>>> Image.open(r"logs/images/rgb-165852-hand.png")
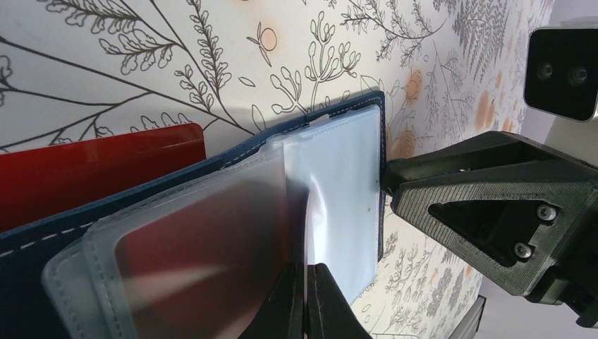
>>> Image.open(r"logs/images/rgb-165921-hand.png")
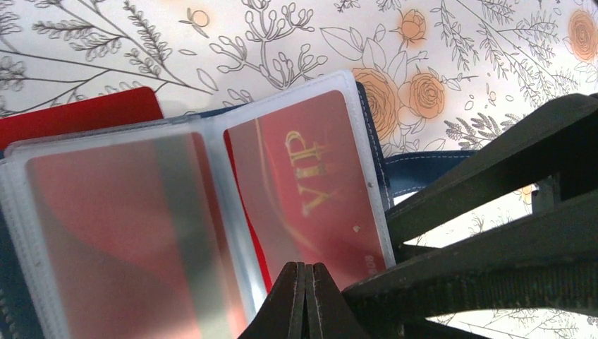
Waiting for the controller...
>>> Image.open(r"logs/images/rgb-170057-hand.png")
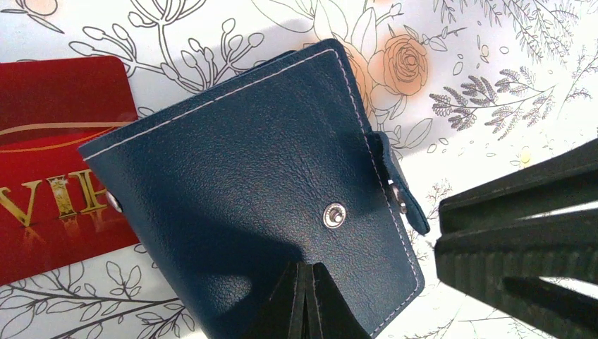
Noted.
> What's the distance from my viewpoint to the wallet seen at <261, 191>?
The camera is 3.5 inches from the wallet seen at <261, 191>.
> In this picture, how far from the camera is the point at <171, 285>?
About 3.3 inches.
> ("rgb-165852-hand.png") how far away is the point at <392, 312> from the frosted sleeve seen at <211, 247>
Just about 7.9 inches.
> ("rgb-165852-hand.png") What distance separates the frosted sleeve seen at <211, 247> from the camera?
Close to 3.6 inches.
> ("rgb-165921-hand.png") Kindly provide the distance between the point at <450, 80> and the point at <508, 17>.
About 2.9 inches, straight-line.
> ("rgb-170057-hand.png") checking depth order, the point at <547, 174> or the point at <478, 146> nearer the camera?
That would be the point at <547, 174>.
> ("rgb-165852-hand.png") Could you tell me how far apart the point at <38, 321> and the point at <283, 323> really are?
2.1 inches or so.
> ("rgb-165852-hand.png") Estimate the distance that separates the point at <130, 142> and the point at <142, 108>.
About 0.3 inches, straight-line.
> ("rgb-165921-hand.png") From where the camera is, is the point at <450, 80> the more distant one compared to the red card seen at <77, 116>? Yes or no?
yes
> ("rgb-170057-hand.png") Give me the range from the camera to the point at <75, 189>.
That's 3.3 inches.
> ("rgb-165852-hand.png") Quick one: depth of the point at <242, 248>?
4.0 inches from the camera.
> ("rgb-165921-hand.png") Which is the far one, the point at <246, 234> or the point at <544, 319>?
The point at <544, 319>.
